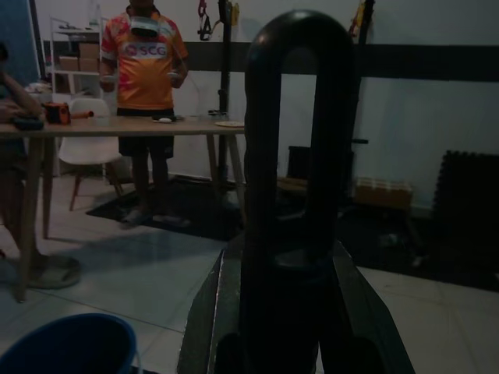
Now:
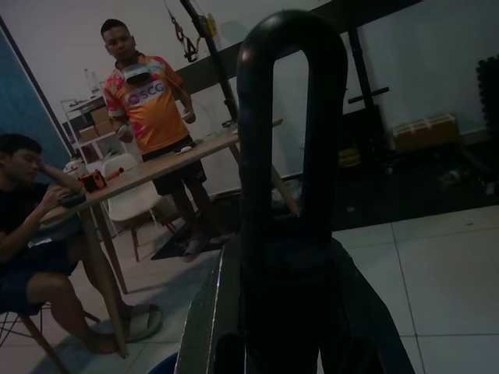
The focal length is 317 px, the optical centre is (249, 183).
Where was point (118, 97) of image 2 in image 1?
[116, 41]
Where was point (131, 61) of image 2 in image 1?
[144, 12]
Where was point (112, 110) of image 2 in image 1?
[104, 50]
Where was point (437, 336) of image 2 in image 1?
out of view
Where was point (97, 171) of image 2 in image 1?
[65, 105]
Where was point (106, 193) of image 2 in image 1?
[67, 131]
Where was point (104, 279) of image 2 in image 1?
[30, 215]
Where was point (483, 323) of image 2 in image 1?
out of view
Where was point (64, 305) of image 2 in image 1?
out of view
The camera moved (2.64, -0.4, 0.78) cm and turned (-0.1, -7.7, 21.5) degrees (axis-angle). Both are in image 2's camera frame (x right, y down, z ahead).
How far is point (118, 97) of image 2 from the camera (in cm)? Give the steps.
Same point in image 1: (116, 41)
Lens distortion: small
With the camera's turn undone = (116, 41) rotated by (0.1, 7.7, -21.5) degrees = (123, 96)
Disparity in x = 123 - 118 = 5 px, too small to triangulate
Estimated depth ≈ 174.7 cm
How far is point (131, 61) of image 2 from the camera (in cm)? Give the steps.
Same point in image 1: (144, 12)
Lens distortion: small
With the camera's turn undone = (144, 12) rotated by (0.1, 7.7, -21.5) degrees = (136, 60)
Disparity in x = 136 - 131 = 5 px, too small to triangulate
Estimated depth ≈ 169.8 cm
